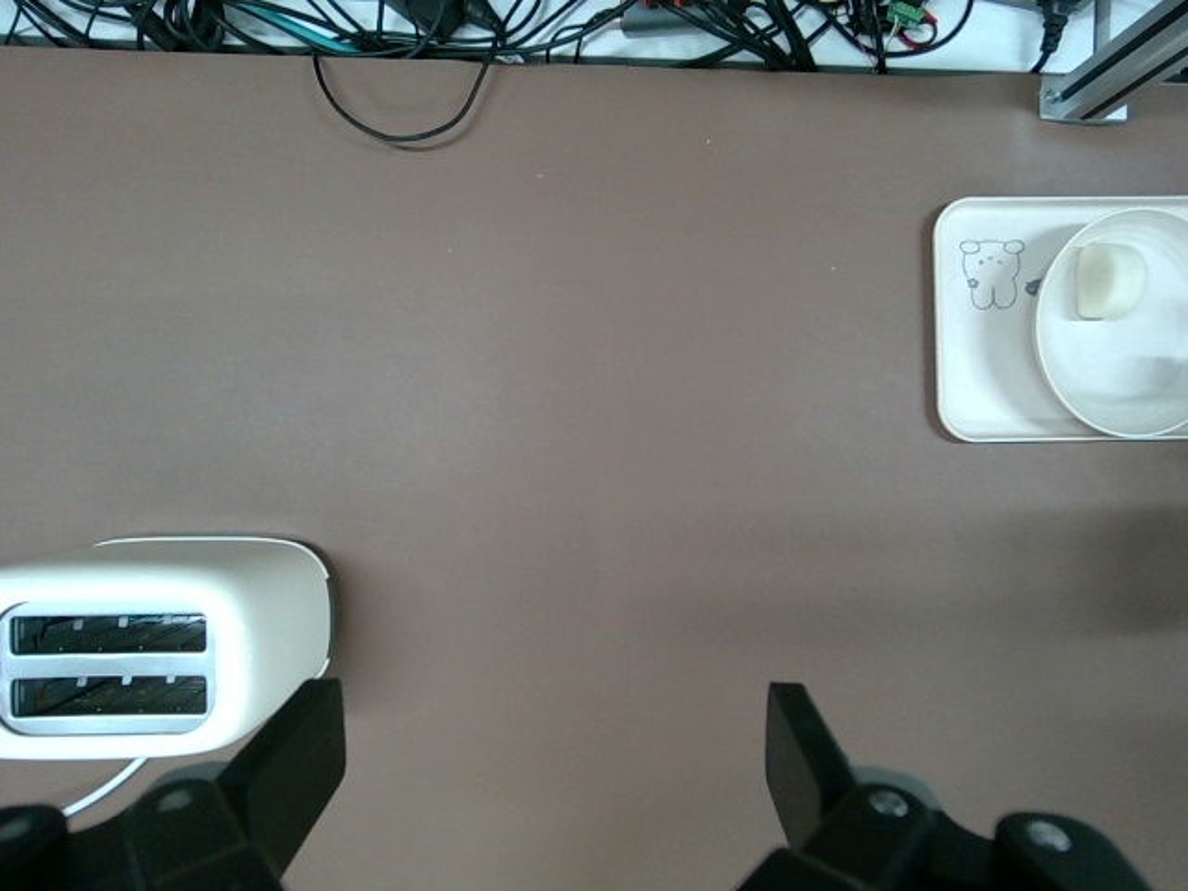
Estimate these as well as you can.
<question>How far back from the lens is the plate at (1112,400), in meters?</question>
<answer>0.658 meters</answer>
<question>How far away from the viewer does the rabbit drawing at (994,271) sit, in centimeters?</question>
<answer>65.9 centimeters</answer>
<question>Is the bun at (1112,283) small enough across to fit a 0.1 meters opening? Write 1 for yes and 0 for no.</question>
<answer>1</answer>
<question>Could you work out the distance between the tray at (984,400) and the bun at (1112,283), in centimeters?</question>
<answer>15.0 centimeters</answer>
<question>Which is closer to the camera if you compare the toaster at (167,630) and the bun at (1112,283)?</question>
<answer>the toaster</answer>
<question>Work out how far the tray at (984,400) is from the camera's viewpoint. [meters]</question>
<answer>0.657 meters</answer>
